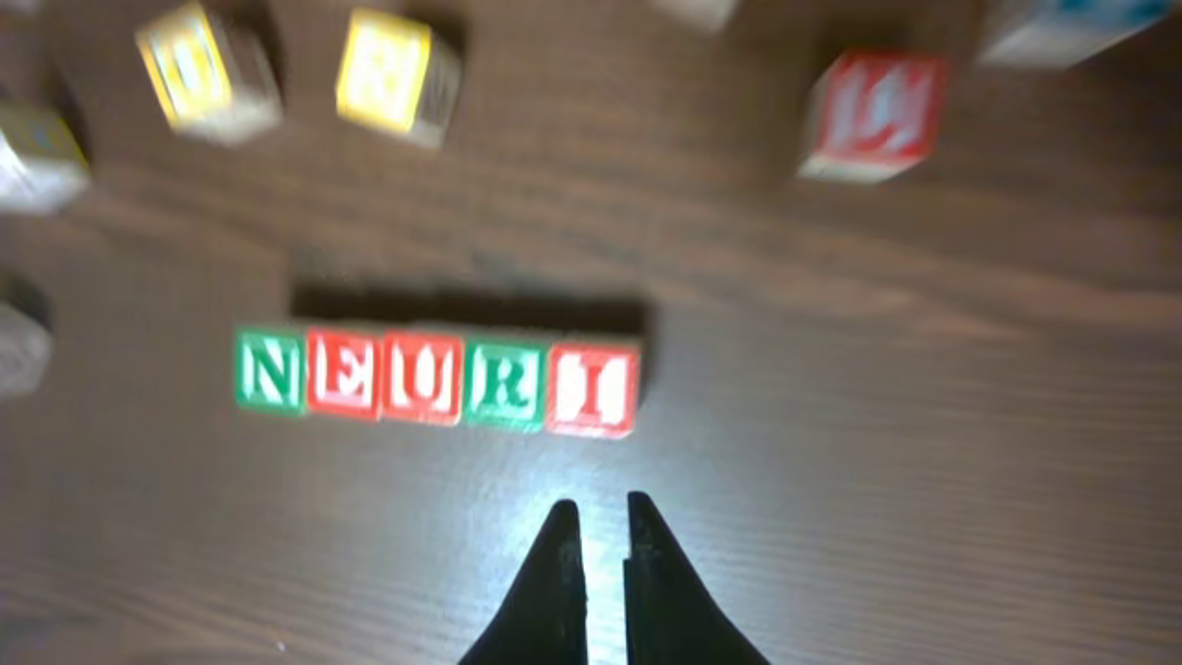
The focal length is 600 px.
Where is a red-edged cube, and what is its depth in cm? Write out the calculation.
Location: (593, 394)
Opposite edges: (591, 436), (595, 344)
Size in pixels = √((595 − 591)² + (436 − 344)²) = 92 px
Actual size ≈ 3.2 cm
Depth = focal length × actual size ÷ size in pixels = 600 × 3.2 ÷ 92 = 20.9 cm
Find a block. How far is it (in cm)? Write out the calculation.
Location: (399, 65)
Opposite edges: (342, 61), (457, 95)
Size in pixels = √((457 − 342)² + (95 − 61)²) = 120 px
Actual size ≈ 4.1 cm
Depth = focal length × actual size ÷ size in pixels = 600 × 4.1 ÷ 120 = 20.5 cm
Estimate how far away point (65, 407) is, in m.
0.277
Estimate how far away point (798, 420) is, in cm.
22.3
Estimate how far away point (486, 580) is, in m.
0.251
